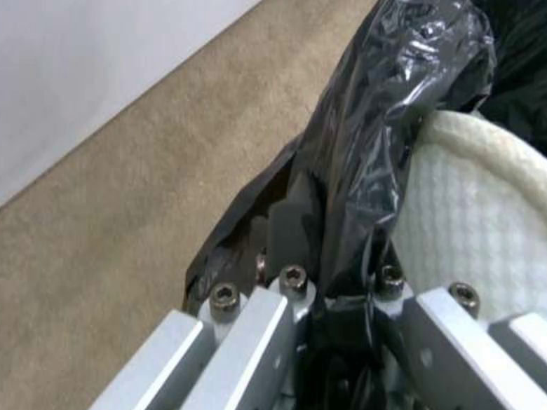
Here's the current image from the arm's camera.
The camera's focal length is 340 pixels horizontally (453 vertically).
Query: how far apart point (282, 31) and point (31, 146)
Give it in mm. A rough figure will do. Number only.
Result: 555
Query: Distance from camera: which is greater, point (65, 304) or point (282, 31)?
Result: point (282, 31)
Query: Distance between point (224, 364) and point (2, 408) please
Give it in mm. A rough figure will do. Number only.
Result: 465
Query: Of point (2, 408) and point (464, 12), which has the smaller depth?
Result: point (464, 12)
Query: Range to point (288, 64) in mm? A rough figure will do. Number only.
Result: 781
